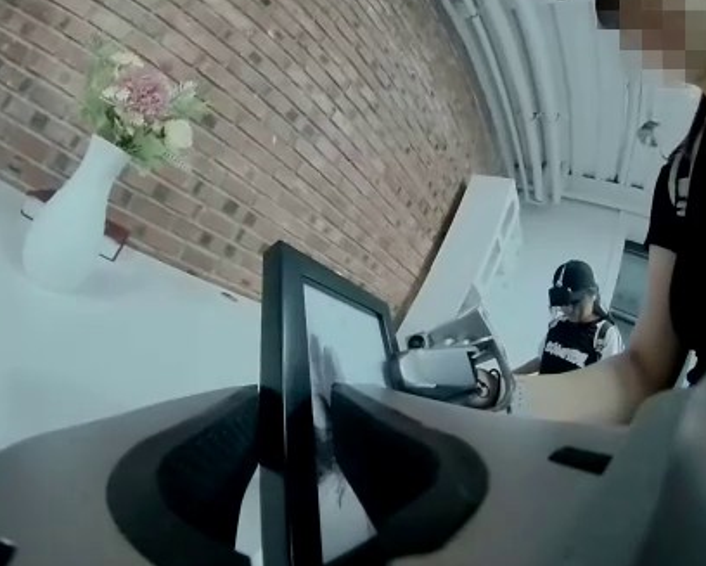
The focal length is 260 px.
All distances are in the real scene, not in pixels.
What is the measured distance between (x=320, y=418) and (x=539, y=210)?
10.161 feet

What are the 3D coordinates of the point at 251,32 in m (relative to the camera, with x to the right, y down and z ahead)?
(-0.258, -0.720, 0.505)

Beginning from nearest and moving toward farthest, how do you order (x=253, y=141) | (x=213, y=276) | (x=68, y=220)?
(x=68, y=220), (x=253, y=141), (x=213, y=276)

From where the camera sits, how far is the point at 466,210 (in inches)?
59.22

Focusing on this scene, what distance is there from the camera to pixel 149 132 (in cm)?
21.1

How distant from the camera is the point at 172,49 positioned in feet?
1.30

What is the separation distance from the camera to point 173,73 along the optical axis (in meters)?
0.43

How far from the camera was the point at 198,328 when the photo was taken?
41.1cm

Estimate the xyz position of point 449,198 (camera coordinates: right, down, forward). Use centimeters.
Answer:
(60.0, -50.2, 154.3)

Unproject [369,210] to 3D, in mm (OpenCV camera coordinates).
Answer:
(76, -308, 1096)

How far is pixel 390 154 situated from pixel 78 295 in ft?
3.76

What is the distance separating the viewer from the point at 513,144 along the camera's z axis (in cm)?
197.1

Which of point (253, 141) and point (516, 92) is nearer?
point (253, 141)

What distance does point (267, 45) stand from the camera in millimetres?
554

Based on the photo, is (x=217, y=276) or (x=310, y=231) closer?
(x=217, y=276)

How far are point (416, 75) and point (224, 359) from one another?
1.36 m

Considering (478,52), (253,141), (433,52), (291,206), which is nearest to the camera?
(253,141)

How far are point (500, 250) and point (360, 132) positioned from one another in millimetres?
1130

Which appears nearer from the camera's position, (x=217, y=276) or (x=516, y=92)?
(x=217, y=276)

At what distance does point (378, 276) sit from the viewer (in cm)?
130.3

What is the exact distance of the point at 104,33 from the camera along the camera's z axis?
263 mm

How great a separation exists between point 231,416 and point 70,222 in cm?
32.9

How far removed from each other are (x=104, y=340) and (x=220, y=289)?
512 millimetres
